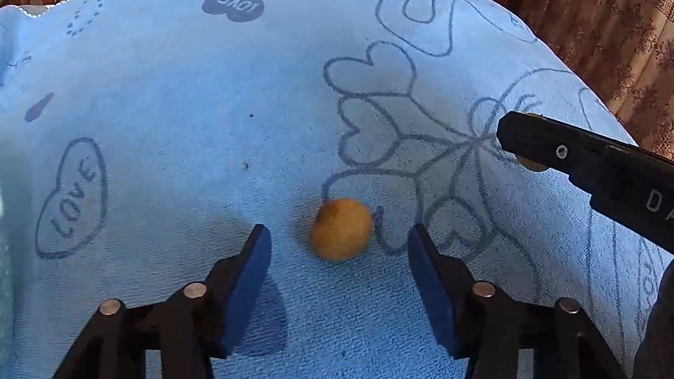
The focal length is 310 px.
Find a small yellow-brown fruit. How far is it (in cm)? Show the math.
Location: (340, 235)
Edge pixels: (328, 260), (355, 199)
Span in pixels = √((355 − 328)² + (260 − 199)²) = 67 px
Real span ≈ 2.8 cm
Depth = focal length × real span ÷ span in pixels = 310 × 2.8 ÷ 67 = 13.0 cm
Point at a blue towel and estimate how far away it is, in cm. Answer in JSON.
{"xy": [192, 69], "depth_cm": 19.8}
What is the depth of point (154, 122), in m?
0.165
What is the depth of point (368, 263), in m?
0.130
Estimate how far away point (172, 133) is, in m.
0.162
